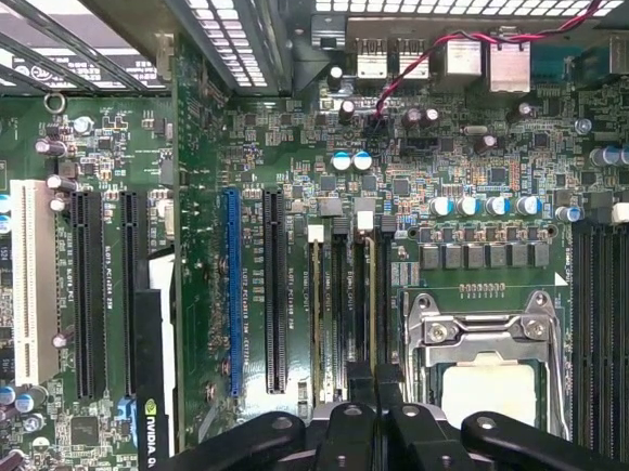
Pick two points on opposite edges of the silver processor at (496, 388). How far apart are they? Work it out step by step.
True span ≈ 4.3 cm
Endpoints: (442, 390), (534, 388)
Span in the image = √((534 - 442)² + (390 - 388)²) = 92 px
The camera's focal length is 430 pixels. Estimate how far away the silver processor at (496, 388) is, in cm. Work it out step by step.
Depth = focal length × true span / span in the image = 430 × 4.3 / 92 = 20.1 cm
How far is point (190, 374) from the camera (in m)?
0.131
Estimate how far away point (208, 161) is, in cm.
15.3
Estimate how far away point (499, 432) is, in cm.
9.5
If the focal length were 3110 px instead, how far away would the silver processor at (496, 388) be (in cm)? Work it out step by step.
Depth = focal length × true span / span in the image = 3110 × 4.3 / 92 = 145.4 cm
